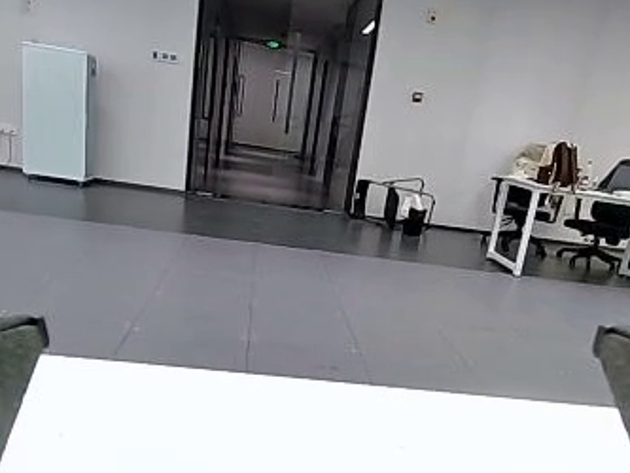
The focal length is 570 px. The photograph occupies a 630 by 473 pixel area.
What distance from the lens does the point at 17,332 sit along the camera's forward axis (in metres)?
0.087

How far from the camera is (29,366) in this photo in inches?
3.56

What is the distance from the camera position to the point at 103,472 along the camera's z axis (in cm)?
30.4

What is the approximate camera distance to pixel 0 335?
3.27 inches

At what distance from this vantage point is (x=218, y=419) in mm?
371

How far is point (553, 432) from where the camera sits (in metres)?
0.416

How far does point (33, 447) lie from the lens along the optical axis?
317mm

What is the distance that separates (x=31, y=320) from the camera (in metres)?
0.094

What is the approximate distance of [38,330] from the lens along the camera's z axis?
0.308ft
